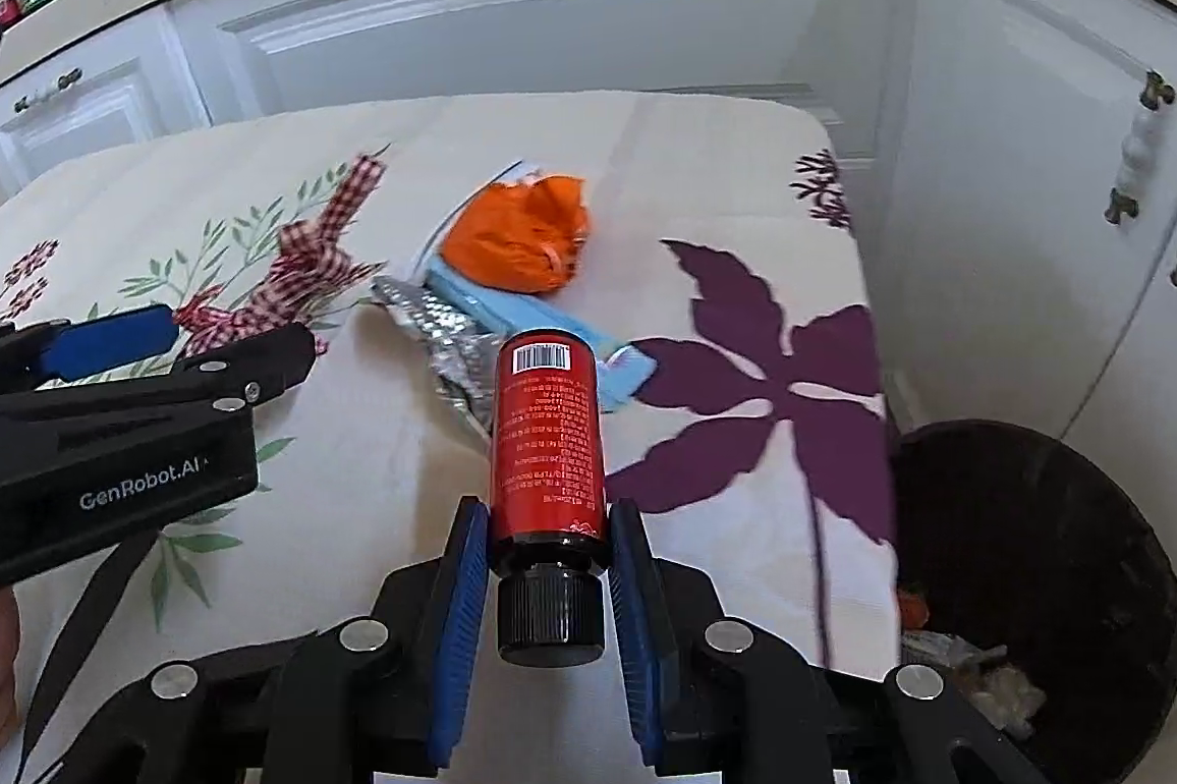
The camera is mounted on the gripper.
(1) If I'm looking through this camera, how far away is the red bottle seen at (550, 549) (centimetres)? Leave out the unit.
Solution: 11.0
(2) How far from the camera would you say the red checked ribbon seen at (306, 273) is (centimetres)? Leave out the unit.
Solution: 19.7
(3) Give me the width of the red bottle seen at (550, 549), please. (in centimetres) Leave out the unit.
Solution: 2.2
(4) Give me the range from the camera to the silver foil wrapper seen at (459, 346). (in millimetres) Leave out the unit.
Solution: 183
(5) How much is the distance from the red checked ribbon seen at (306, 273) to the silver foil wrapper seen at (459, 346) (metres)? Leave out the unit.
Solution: 0.062
